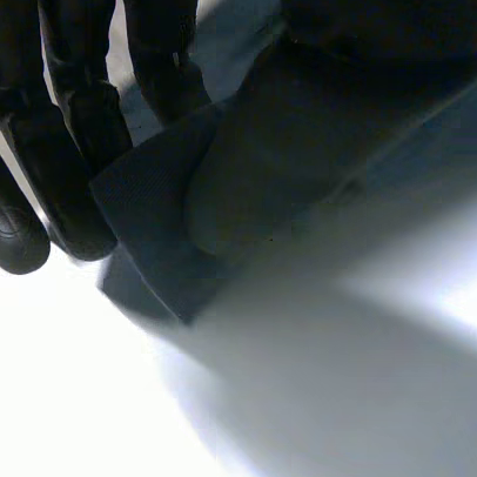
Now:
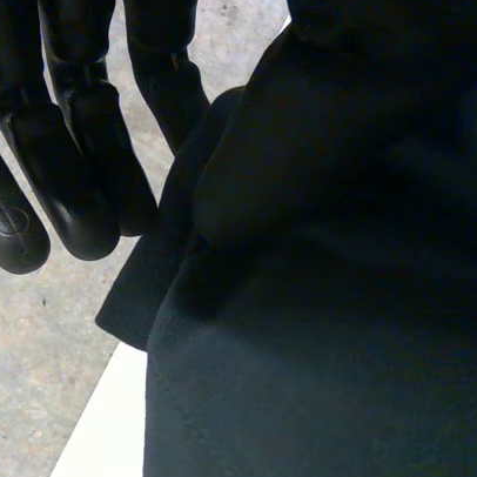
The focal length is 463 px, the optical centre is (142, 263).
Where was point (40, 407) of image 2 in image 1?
out of view
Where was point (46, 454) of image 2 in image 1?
out of view
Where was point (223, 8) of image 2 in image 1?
out of view
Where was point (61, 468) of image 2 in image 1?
out of view
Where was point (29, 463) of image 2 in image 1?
out of view
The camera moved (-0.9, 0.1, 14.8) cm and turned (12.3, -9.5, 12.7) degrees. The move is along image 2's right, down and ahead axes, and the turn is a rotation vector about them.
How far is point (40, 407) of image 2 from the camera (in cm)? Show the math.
In image 1: out of view, so can't triangulate
Depth by eye ≈ 52.6 cm
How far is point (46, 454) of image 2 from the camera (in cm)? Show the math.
In image 1: out of view, so can't triangulate
Depth by eye ≈ 52.8 cm
